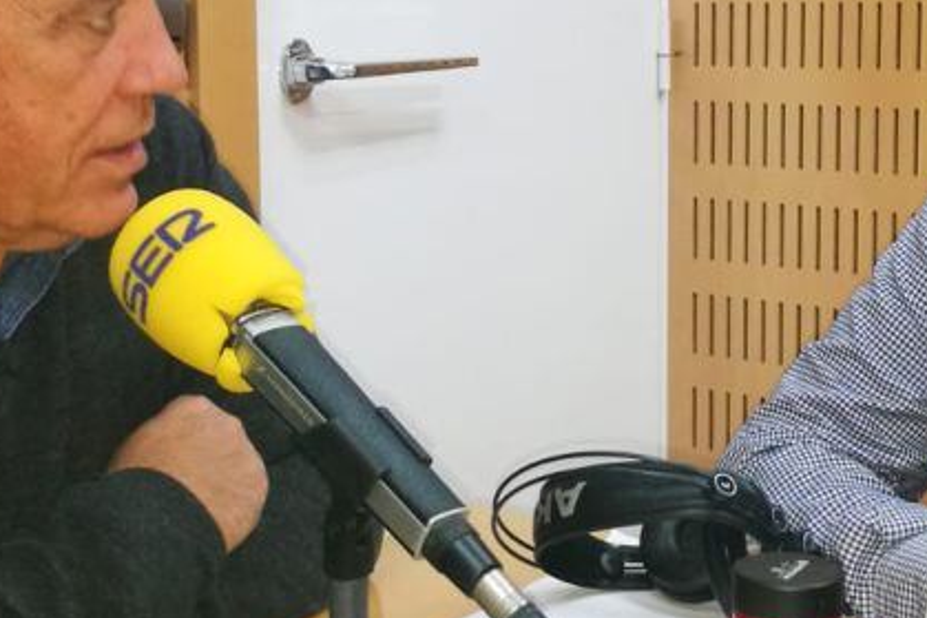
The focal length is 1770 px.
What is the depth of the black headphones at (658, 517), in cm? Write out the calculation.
Edge pixels: (490, 501), (808, 550)
Actual span ≈ 29.9 cm
Span in the image = √((808 - 490)² + (550 - 501)²) = 322 px
Depth = focal length × actual span / span in the image = 1770 × 29.9 / 322 = 164.4 cm
